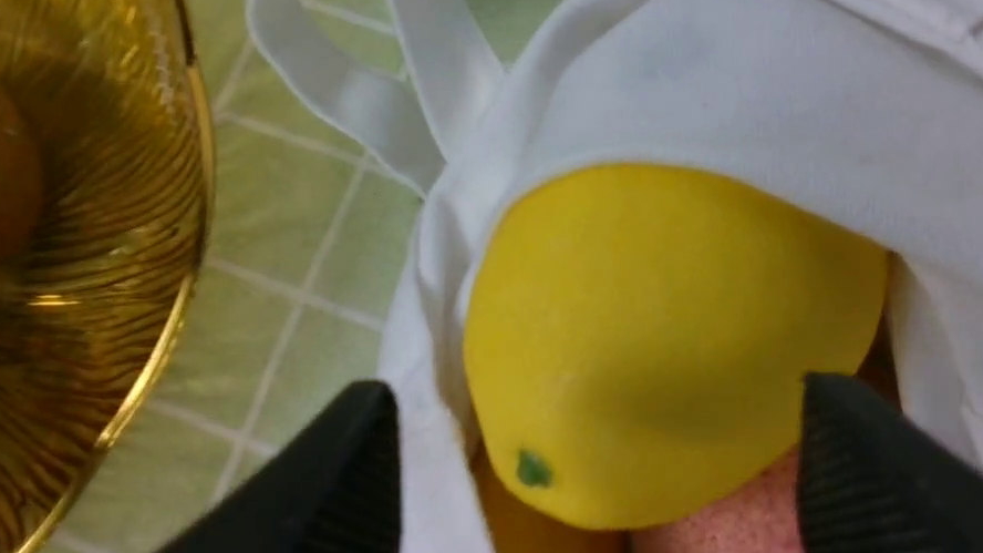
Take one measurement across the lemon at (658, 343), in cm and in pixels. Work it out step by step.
Physical span ≈ 6.3 cm
Edges: (578, 527), (731, 178)
Apparent span = sqrt((731 - 578)^2 + (527 - 178)^2) = 381 px
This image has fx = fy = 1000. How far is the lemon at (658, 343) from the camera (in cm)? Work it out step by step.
Distance from the camera = focal length * physical span / apparent span = 1000 * 6.3 / 381 = 16.5 cm
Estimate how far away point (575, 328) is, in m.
0.164
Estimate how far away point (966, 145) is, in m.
0.176
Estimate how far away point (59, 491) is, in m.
0.246
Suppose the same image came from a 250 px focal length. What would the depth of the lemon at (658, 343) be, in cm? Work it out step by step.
Distance from the camera = focal length * physical span / apparent span = 250 * 6.3 / 381 = 4.1 cm
